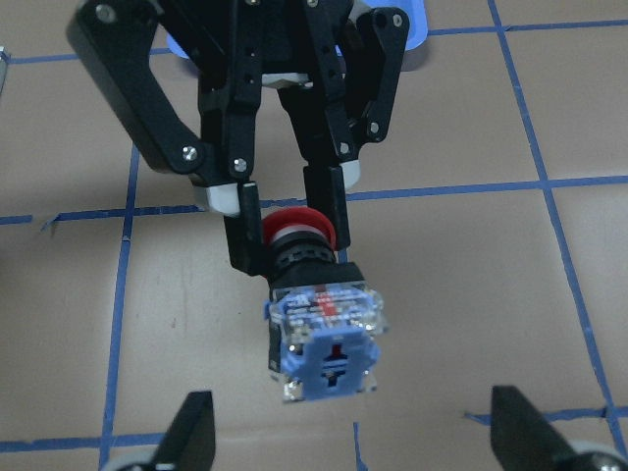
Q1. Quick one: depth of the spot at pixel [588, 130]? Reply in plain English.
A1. Around 21.5 inches.

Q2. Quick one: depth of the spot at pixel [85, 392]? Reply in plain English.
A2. Around 17.5 inches.

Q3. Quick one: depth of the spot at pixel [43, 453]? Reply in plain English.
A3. Around 16.7 inches.

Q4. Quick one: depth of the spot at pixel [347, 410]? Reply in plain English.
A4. Around 17.1 inches.

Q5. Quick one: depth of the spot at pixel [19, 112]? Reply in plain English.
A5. Around 22.7 inches.

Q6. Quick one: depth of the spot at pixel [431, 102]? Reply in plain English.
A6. Around 22.3 inches.

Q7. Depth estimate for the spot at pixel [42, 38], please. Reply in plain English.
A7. 24.6 inches from the camera.

